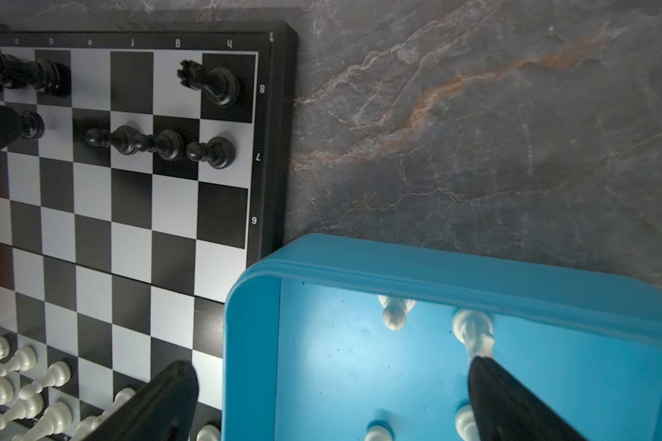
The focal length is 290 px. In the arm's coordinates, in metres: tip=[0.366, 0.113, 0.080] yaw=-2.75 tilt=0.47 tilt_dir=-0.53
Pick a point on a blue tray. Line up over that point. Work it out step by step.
Blue tray: at (643, 372)
Where the gripper would land: (365, 293)
Error right in the image ≈ 0.124 m
Error up in the image ≈ -0.021 m
Image right, in the arm's axes = (cos(yaw), sin(yaw)) = (cos(-2.75), sin(-2.75)) = (-0.924, -0.382)
Image up, in the arm's axes = (-sin(yaw), cos(yaw)) = (0.382, -0.924)
Move = error right × image right + error up × image up = 0.124 × (-0.924, -0.382) + (-0.021) × (0.382, -0.924) = (-0.123, -0.028) m
Target = tip + move = (0.366, 0.113) + (-0.123, -0.028) = (0.243, 0.085) m
Distance to move = √((-0.123)² + (-0.028)²) = 0.126 m
Lined up before the move (within 0.02 m)? 0.126 ≥ 0.02, so no
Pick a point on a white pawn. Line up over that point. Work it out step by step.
White pawn: at (57, 417)
Where the gripper would land: (365, 293)
Error right in the image ≈ -0.216 m
Error up in the image ≈ -0.099 m
Image right, in the arm's axes = (cos(yaw), sin(yaw)) = (cos(-2.75), sin(-2.75)) = (-0.924, -0.382)
Image up, in the arm's axes = (-sin(yaw), cos(yaw)) = (0.382, -0.924)
Move = error right × image right + error up × image up = -0.216 × (-0.924, -0.382) + (-0.099) × (0.382, -0.924) = (0.162, 0.174) m
Target = tip + move = (0.366, 0.113) + (0.162, 0.174) = (0.528, 0.287) m
Distance to move = √(0.162² + 0.174²) = 0.238 m
Lined up before the move (within 0.02 m)? 0.238 ≥ 0.02, so no
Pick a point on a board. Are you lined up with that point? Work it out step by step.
Board: at (106, 247)
Where the gripper would land: (365, 293)
Error right in the image ≈ -0.163 m
Error up in the image ≈ 0.019 m
Image right, in the arm's axes = (cos(yaw), sin(yaw)) = (cos(-2.75), sin(-2.75)) = (-0.924, -0.382)
Image up, in the arm's axes = (-sin(yaw), cos(yaw)) = (0.382, -0.924)
Move = error right × image right + error up × image up = -0.163 × (-0.924, -0.382) + 0.019 × (0.382, -0.924) = (0.158, 0.045) m
Target = tip + move = (0.366, 0.113) + (0.158, 0.045) = (0.524, 0.158) m
Distance to move = √(0.158² + 0.045²) = 0.164 m
Lined up (within 0.02 m)? 0.164 ≥ 0.02, so no
